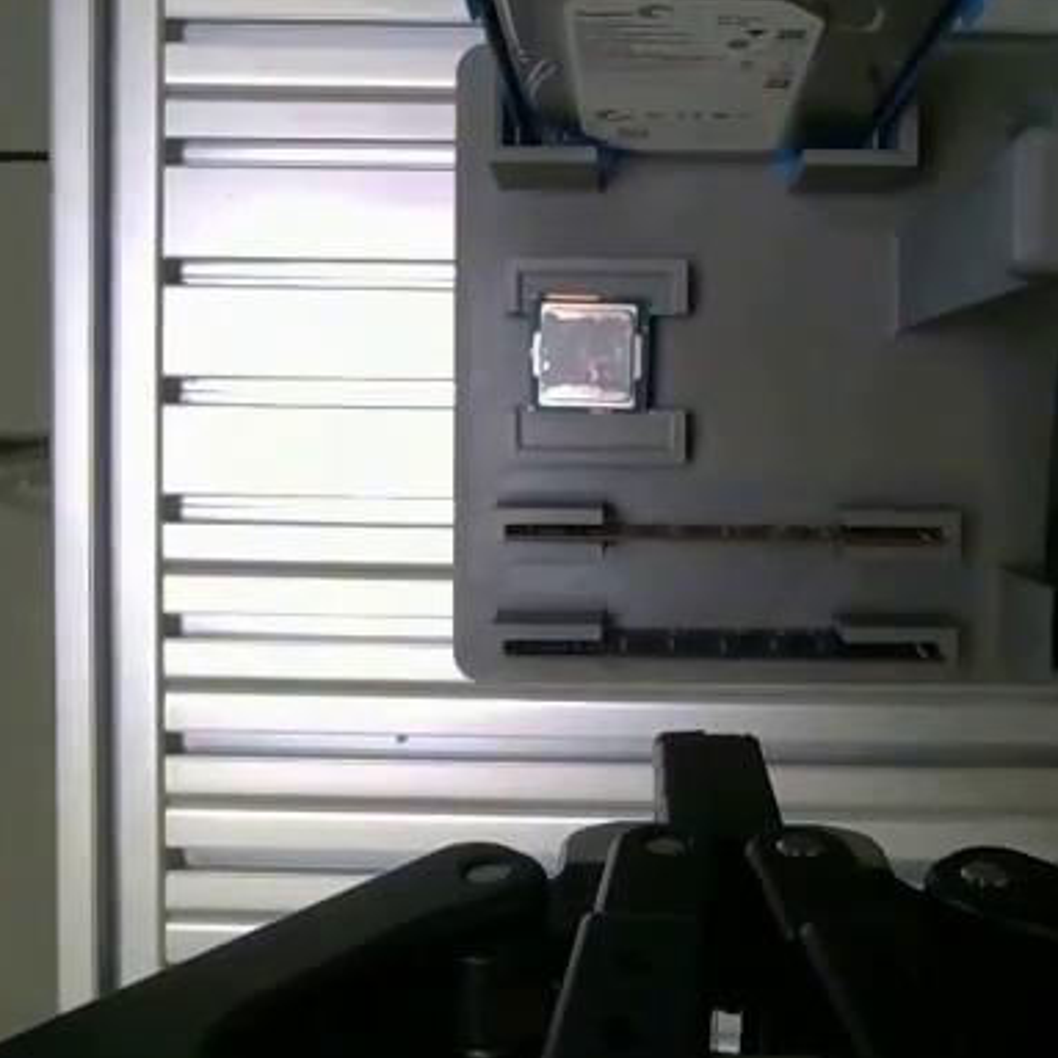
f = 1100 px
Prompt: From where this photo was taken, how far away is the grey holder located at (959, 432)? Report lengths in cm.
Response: 35.3cm

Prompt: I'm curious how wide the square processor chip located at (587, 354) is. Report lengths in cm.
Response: 3.4cm

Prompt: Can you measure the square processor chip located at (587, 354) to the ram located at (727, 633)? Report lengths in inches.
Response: 4.0in

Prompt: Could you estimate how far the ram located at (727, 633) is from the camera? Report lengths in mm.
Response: 355mm

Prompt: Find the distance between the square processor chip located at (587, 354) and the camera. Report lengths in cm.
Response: 34.1cm

